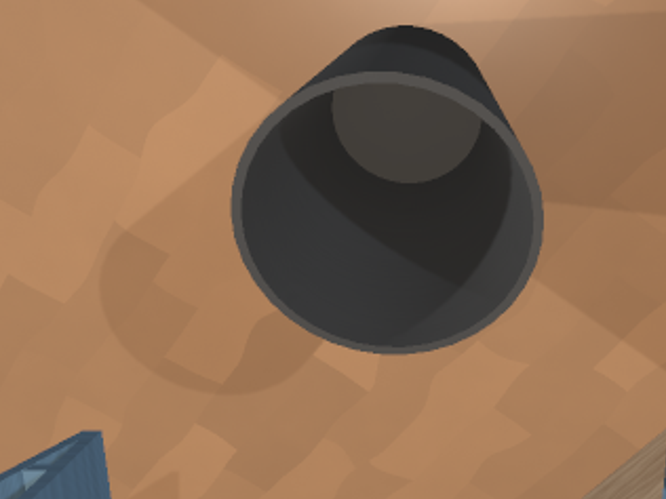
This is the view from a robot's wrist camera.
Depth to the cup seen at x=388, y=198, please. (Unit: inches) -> About 13.3 inches.
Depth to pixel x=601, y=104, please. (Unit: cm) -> About 32.6 centimetres.
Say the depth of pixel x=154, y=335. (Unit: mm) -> About 408 millimetres.
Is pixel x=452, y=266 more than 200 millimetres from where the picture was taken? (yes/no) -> Yes.
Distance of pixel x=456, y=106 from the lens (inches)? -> About 13.0 inches.
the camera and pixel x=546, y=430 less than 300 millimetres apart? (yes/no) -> No.
